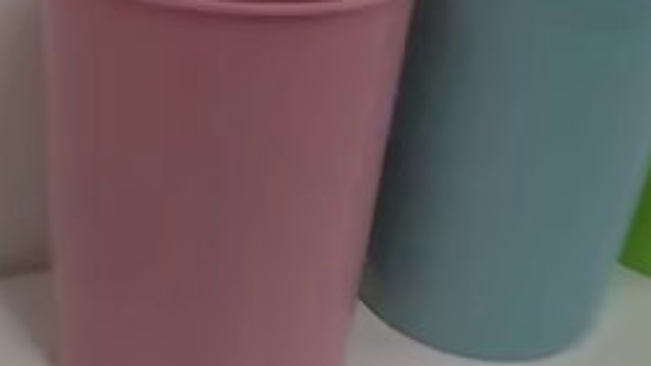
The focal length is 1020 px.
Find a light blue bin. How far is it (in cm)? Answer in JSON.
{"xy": [540, 68], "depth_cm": 46.9}
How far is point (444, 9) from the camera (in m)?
0.478
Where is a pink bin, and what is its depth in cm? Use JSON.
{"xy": [216, 115], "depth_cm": 38.9}
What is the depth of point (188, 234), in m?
0.420
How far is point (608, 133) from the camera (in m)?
0.491
